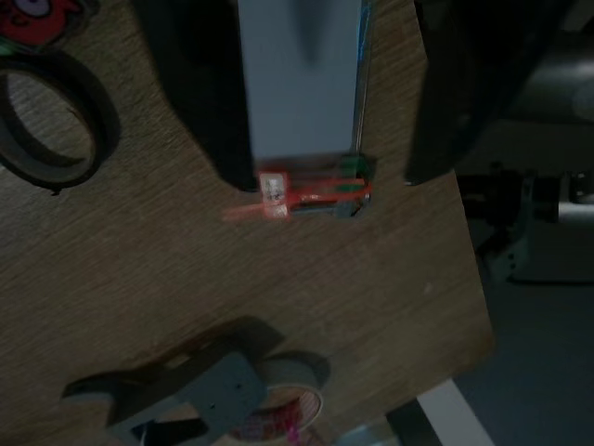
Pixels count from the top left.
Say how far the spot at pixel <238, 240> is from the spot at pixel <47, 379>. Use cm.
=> Best guess: 21.6 cm.
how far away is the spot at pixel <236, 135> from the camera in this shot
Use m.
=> Estimated at 0.079 m.
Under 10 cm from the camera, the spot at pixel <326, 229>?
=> no
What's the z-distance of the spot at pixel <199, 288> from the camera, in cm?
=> Its depth is about 29.9 cm.
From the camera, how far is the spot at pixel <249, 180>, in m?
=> About 0.097 m.
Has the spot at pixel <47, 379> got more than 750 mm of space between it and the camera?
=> no
